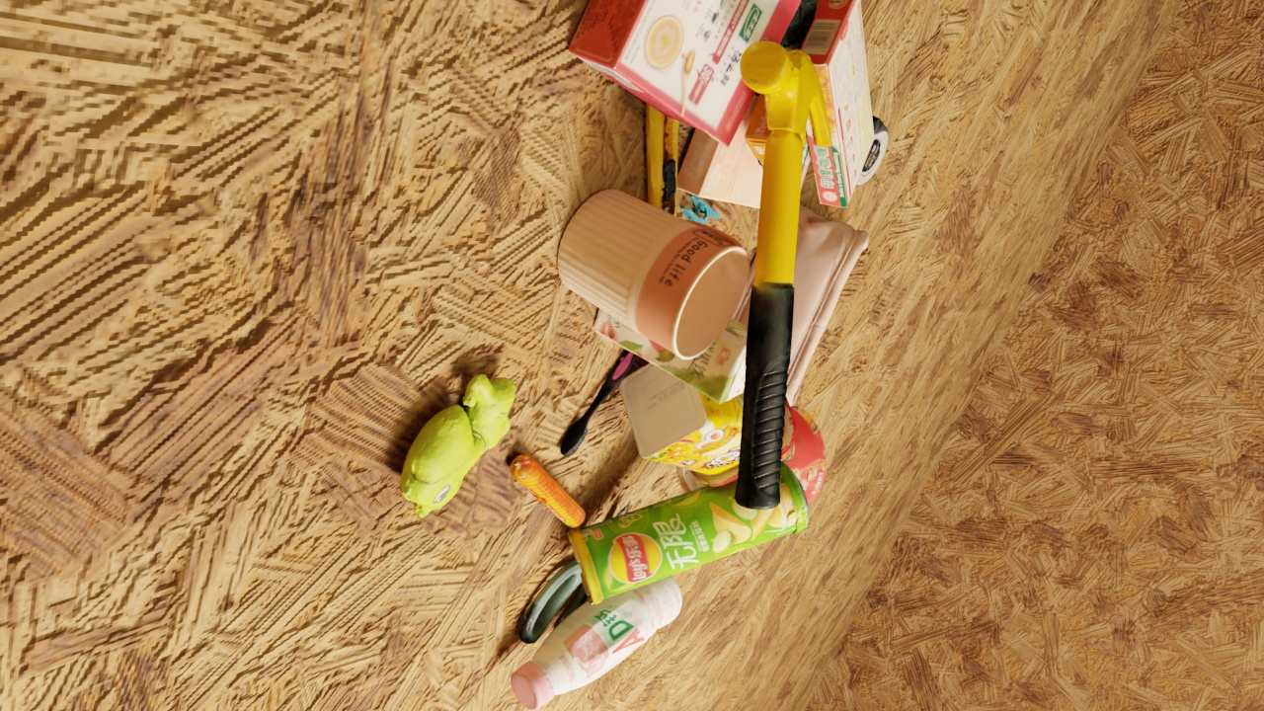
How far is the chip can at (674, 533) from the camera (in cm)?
84.2
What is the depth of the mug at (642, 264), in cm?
62.6
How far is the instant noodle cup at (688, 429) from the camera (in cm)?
79.3
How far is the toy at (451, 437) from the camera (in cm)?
59.9
